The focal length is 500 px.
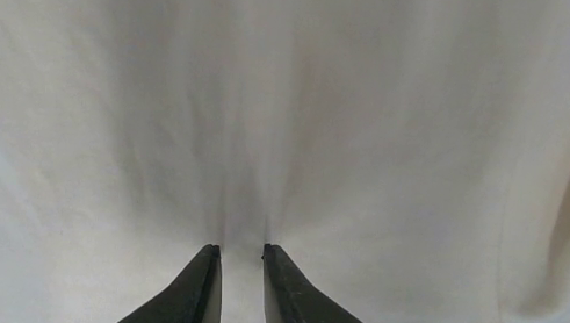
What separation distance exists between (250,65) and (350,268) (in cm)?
7.2

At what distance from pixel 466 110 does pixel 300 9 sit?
5.1cm

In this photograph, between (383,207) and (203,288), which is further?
(383,207)

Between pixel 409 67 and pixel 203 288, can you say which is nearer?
pixel 203 288

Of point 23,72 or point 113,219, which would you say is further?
point 113,219

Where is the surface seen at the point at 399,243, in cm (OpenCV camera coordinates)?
(3.5, 2.5, 15.6)

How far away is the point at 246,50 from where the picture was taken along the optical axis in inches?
5.04

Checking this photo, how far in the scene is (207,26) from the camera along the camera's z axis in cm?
12.5

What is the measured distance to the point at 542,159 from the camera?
14.4cm

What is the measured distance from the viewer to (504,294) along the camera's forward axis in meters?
0.166

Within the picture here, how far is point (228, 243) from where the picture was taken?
0.510 ft

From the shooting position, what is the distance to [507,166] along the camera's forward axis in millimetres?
144

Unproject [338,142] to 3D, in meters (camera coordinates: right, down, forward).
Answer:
(0.014, -0.005, 0.140)

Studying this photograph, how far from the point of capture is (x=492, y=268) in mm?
161

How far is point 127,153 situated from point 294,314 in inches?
2.99

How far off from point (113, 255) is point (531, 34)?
0.437 feet

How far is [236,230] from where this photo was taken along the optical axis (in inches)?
6.03

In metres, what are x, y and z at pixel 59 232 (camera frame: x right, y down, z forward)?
(-0.072, 0.023, 0.153)

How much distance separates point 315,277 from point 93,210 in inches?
2.88

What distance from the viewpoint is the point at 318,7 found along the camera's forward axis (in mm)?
124

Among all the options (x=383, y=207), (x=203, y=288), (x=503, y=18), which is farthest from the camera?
(x=383, y=207)

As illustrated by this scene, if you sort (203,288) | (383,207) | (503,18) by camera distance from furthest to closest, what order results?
(383,207)
(503,18)
(203,288)

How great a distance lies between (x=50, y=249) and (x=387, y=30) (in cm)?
12.1
